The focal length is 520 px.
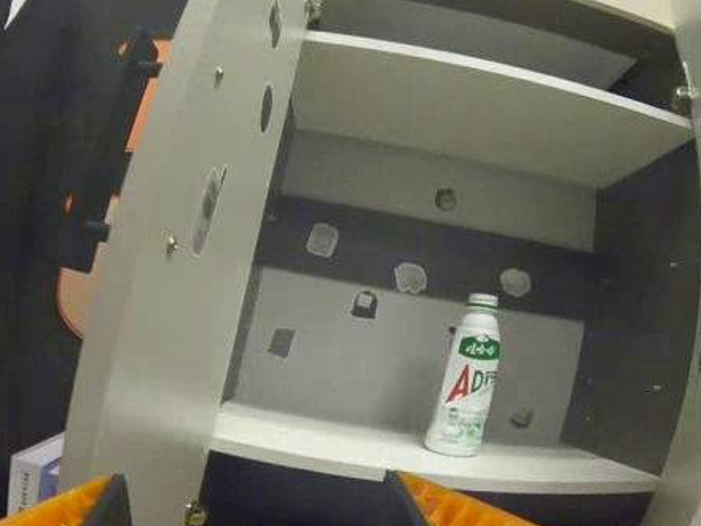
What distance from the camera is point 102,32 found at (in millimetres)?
923

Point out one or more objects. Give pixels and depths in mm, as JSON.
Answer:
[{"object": "white box", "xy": [35, 472], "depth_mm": 408}, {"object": "white bottle", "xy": [467, 376], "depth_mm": 534}]

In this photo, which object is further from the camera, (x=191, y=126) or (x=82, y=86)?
(x=82, y=86)

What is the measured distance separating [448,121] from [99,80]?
0.739 m

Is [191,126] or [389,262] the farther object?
[389,262]

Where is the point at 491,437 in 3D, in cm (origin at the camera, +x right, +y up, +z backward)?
(21.1, -28.1, -67.5)

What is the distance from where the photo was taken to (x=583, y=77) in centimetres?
70.0

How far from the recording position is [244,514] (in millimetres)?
603

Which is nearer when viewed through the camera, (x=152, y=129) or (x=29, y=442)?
(x=152, y=129)

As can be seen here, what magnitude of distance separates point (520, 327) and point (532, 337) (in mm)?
27

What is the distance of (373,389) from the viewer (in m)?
0.687

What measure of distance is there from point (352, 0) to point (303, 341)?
0.539 metres

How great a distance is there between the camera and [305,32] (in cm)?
49.4

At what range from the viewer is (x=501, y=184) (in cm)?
74.0

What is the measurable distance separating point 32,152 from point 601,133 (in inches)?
39.53

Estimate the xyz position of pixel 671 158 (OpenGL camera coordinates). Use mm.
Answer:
(425, 144, -554)

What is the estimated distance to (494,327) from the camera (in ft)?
1.797

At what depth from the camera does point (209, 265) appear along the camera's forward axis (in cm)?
29.1
